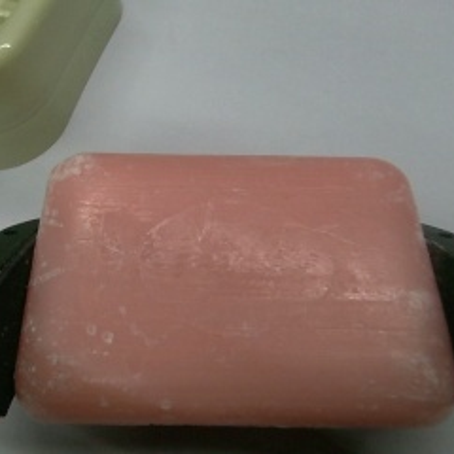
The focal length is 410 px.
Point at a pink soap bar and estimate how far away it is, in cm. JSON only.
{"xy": [233, 307], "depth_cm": 6.8}
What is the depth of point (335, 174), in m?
0.079
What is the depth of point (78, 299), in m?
0.069
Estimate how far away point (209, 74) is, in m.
0.133
